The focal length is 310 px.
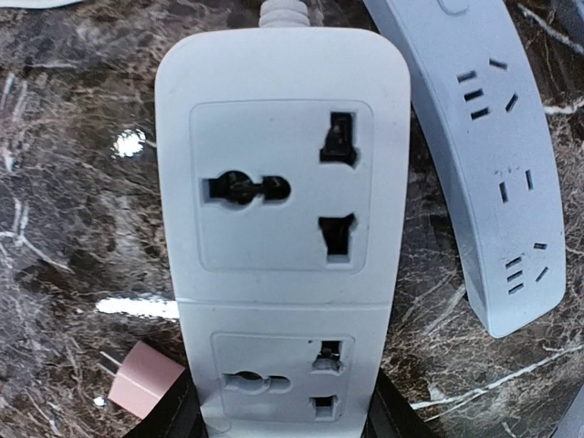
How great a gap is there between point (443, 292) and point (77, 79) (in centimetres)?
20.1

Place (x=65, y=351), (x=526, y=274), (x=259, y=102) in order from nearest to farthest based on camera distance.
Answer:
1. (x=259, y=102)
2. (x=526, y=274)
3. (x=65, y=351)

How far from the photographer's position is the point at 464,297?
0.431ft

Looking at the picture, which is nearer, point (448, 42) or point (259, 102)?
point (259, 102)

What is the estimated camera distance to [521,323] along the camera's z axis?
10.3 cm

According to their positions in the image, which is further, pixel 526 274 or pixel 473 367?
pixel 473 367

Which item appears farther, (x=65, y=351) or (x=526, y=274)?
(x=65, y=351)

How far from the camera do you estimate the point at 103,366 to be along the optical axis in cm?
16.6

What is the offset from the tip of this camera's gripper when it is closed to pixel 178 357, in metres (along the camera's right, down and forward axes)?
(-0.058, 0.024, 0.061)

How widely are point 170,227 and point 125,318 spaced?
0.122 meters

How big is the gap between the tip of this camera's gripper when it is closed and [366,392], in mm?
31

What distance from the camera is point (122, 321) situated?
0.498 ft

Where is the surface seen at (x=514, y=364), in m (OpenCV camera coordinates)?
(0.142, 0.089, 0.142)

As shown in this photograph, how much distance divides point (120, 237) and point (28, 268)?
0.284 feet

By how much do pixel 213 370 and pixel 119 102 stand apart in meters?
0.115

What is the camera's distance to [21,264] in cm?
15.0

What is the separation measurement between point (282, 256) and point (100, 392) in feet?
0.691

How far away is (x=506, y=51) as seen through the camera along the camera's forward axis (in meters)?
0.075

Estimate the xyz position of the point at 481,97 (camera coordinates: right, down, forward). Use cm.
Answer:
(6.4, -3.9, 8.2)

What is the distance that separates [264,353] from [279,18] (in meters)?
0.079

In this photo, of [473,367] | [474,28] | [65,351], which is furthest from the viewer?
[65,351]

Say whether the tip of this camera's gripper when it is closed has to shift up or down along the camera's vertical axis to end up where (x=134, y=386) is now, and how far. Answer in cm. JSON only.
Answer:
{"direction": "down", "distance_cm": 3.2}

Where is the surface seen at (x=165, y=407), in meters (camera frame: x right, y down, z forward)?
(-0.029, 0.046, 0.064)

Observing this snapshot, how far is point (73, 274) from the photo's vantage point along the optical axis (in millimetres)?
147

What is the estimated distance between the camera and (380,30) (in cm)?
9.7

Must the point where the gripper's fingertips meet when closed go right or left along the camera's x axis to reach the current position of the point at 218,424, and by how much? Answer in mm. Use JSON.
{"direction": "left", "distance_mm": 20}

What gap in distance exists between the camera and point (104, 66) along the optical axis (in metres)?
0.114
